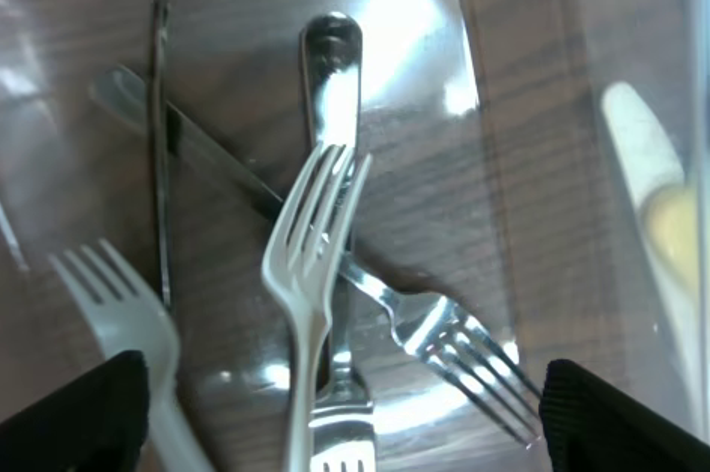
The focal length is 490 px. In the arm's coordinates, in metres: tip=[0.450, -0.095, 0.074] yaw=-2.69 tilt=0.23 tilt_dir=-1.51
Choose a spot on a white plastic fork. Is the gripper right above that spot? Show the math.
White plastic fork: pixel (113, 296)
Spot straight below the gripper: (325, 250)
Error right in the picture ≈ -0.073 m
Error up in the picture ≈ -0.017 m
Picture right, in the arm's axes = (cos(yaw), sin(yaw)) = (cos(-2.69), sin(-2.69)) = (-0.900, -0.436)
Picture up, in the arm's axes = (-sin(yaw), cos(yaw)) = (0.436, -0.900)
Move = error right × picture right + error up × picture up = -0.073 × (-0.900, -0.436) + (-0.017) × (0.436, -0.900) = (0.058, 0.047) m
New position = tip + move = (0.450, -0.095) + (0.058, 0.047) = (0.508, -0.048) m
Length of the move = √(0.058² + 0.047²) = 0.075 m
Lined up (within 0.02 m)? 0.075 ≥ 0.02, so no
